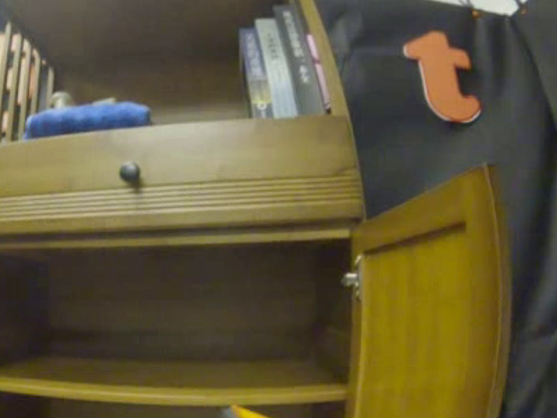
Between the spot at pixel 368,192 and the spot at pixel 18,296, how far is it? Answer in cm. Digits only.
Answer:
77.3
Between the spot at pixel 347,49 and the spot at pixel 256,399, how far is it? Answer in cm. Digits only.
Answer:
96.6
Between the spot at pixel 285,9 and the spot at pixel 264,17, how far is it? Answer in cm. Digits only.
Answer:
17.3
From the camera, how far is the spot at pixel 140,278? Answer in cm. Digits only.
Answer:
85.6
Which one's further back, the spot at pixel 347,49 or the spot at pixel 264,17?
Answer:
spot at pixel 347,49
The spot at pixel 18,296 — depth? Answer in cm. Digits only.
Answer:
68.3
